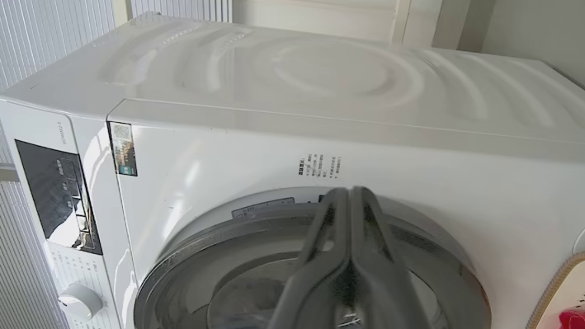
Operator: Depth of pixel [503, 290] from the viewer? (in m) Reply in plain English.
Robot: The distance from the camera to pixel [503, 290] is 0.541 m.
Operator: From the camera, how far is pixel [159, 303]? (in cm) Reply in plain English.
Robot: The camera sees pixel [159, 303] at a depth of 52.3 cm.
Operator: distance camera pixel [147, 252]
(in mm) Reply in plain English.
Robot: In this image, the depth of pixel [147, 252] is roughly 539 mm.
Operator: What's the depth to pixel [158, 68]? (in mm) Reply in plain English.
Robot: The distance from the camera to pixel [158, 68] is 570 mm.
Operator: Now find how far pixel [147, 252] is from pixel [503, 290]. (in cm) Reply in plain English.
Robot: The straight-line distance between pixel [503, 290] and pixel [147, 252] is 48.3 cm.
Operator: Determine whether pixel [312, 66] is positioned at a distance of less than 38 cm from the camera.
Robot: no
